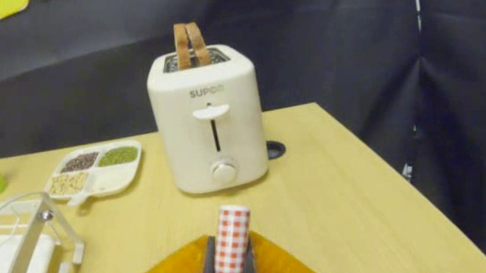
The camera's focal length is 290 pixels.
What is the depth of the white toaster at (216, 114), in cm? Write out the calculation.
True size ≈ 11.8 cm
Edge pixels: (158, 126), (260, 106)
Size in pixels = sqrt((260 - 158)^2 + (126 - 106)^2) = 104 px
Depth = focal length * true size / size in pixels = 290 * 11.8 / 104 = 32.9 cm
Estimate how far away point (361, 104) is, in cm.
67.6
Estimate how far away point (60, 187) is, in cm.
38.2
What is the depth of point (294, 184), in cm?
35.9
